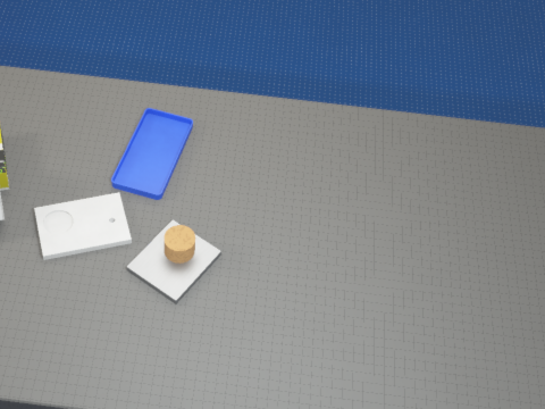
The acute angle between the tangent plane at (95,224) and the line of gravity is 90 deg.
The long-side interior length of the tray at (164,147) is 0.141 m.
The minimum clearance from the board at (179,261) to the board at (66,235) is 0.022 m.
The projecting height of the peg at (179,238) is 0.027 m.
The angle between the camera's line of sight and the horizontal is 53 deg.
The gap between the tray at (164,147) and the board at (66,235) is 0.011 m.
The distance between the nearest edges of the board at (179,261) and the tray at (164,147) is 0.043 m.
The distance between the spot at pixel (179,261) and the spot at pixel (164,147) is 0.200 m.
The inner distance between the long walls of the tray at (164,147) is 0.069 m.
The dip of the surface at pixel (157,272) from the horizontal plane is 0 deg.
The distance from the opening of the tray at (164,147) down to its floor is 0.010 m.
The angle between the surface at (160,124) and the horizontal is 0 deg.
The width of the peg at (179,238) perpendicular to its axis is 0.040 m.
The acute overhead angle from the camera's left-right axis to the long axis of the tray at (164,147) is 75 deg.
